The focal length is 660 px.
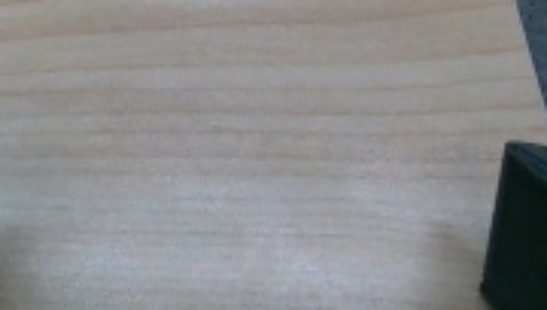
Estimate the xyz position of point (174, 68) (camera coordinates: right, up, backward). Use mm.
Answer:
(-18, 16, -120)

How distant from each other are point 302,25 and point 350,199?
0.118 ft

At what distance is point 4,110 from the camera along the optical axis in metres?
0.11

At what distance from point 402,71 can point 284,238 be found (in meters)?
0.04

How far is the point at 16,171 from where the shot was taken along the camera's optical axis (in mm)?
107

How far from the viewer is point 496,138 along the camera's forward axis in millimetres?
120

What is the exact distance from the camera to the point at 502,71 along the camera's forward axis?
0.415 feet

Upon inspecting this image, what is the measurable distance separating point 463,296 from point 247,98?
0.156 feet

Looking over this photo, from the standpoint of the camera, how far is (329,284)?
105 mm

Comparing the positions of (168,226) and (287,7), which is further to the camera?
(287,7)

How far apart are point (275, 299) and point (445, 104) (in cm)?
4.7

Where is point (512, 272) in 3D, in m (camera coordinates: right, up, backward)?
(0.029, -0.015, -0.088)

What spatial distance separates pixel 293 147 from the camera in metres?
0.12

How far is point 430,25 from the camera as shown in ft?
0.43

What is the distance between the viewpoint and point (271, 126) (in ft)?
0.38

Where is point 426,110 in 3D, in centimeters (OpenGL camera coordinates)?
(2.6, 0.8, -12.1)

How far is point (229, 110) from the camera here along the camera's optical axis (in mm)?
117

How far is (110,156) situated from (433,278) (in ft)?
0.18
